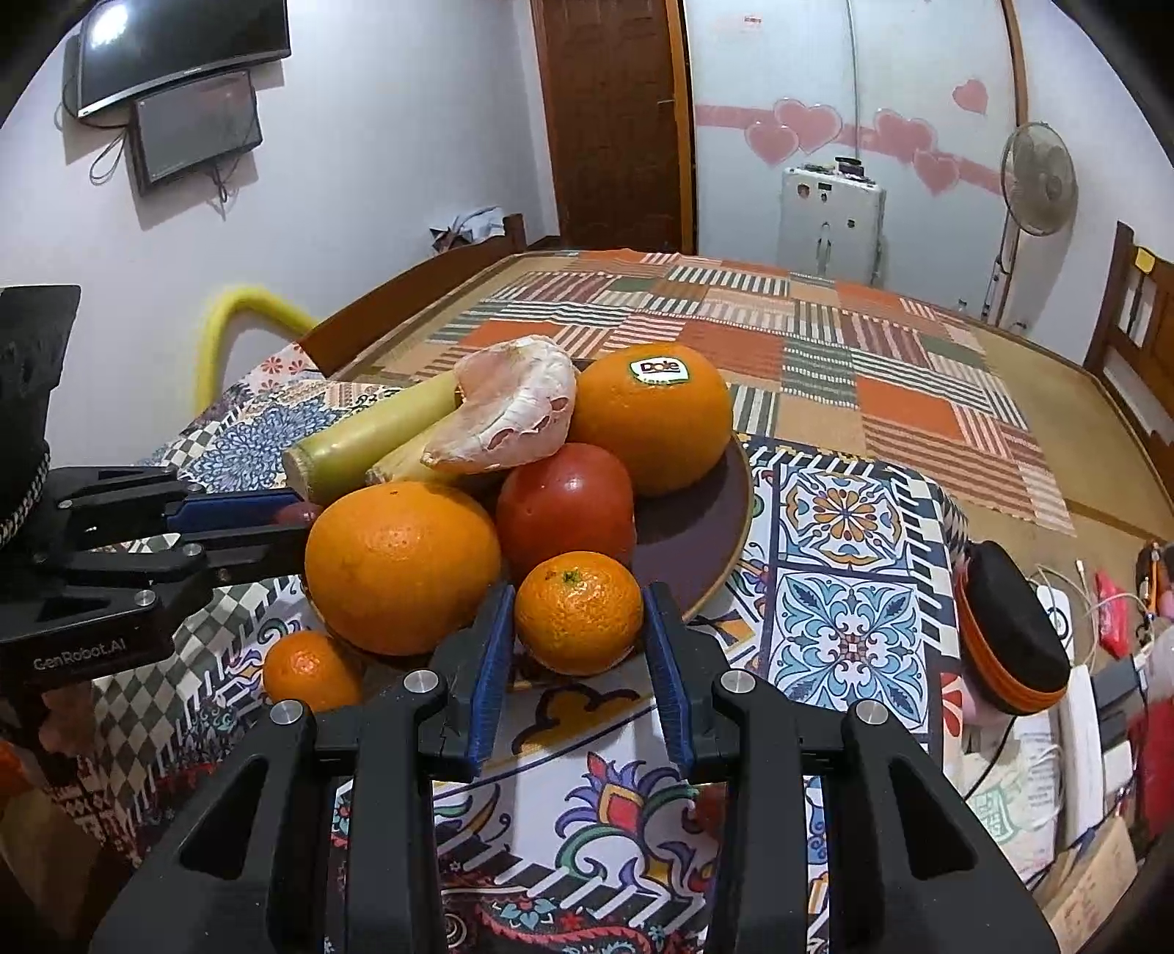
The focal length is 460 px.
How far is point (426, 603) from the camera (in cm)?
11.2
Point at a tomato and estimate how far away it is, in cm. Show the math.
Position in the image: (564, 501)
Edges: (496, 519), (633, 498)
Size in pixels = √((633 − 496)² + (519 − 498)²) = 139 px
True size ≈ 4.2 cm
Distance from the camera = focal length × true size / size in pixels = 460 × 4.2 / 139 = 13.9 cm
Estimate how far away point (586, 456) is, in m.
0.14
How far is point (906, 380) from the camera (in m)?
0.59
